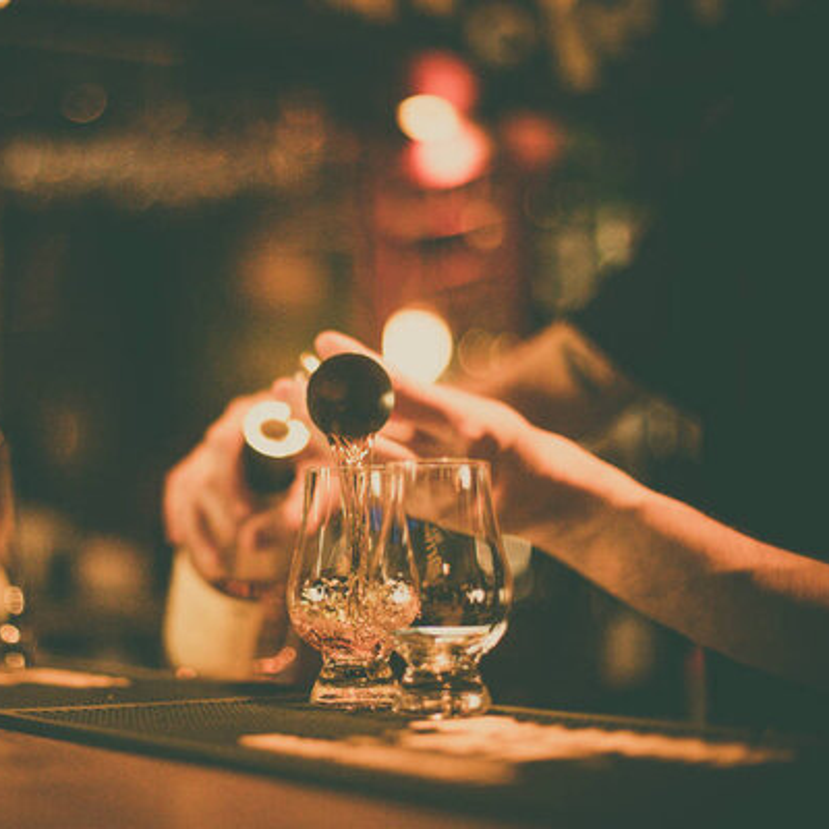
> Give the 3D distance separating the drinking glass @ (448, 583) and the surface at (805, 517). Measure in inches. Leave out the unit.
21.6
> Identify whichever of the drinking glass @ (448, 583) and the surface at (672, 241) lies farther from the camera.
surface at (672, 241)
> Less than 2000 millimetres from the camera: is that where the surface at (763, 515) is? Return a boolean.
True
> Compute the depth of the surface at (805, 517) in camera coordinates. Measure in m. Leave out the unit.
1.386
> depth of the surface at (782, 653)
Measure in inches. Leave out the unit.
44.0
